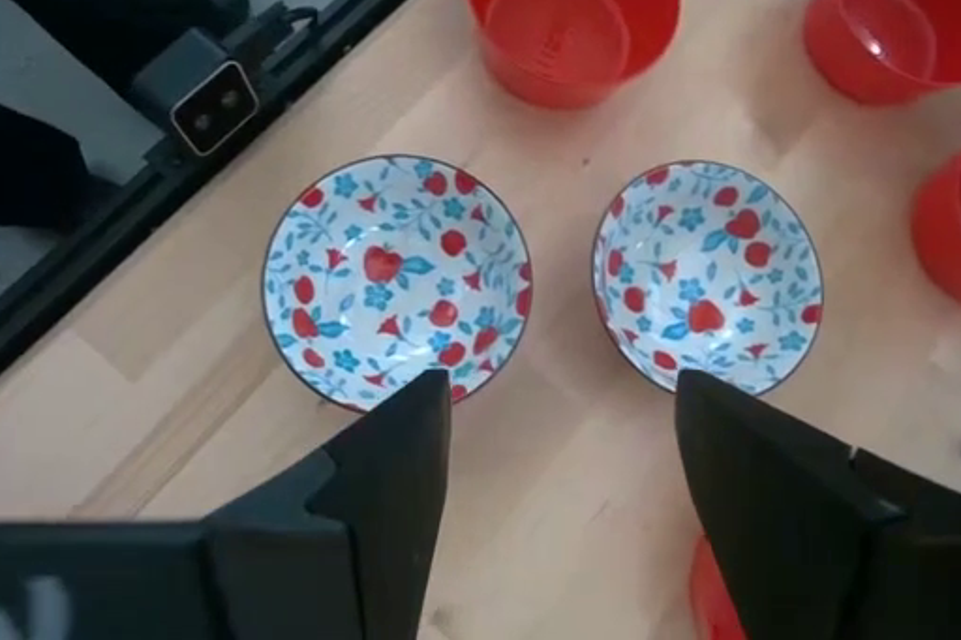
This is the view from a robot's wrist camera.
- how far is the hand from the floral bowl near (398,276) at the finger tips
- The Euclidean distance from the gripper fingertips to the floral bowl near (398,276) is 8.7 inches.
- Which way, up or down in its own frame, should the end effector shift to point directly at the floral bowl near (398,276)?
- In the gripper's own frame, the vertical direction toward the floral bowl near (398,276) is down.
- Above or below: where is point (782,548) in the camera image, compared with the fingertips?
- In the camera image, point (782,548) is below the fingertips.
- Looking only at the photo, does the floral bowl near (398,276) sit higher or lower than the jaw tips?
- In the photo, the floral bowl near (398,276) appears higher than the jaw tips.
